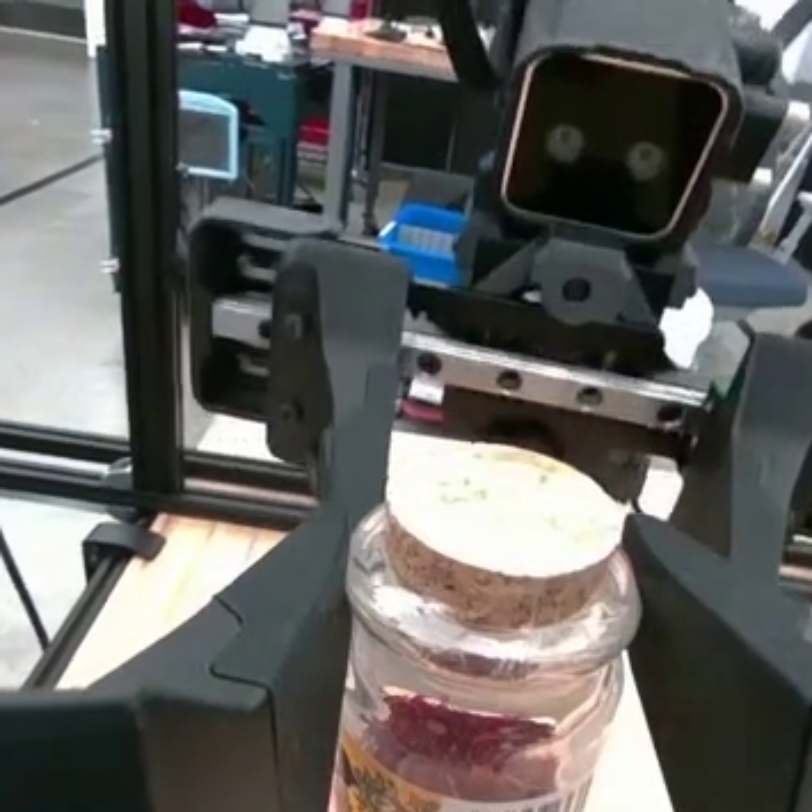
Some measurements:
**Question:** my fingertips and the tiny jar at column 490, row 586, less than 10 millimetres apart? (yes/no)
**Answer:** No.

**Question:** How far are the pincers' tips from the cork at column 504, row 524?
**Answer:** 24 millimetres.

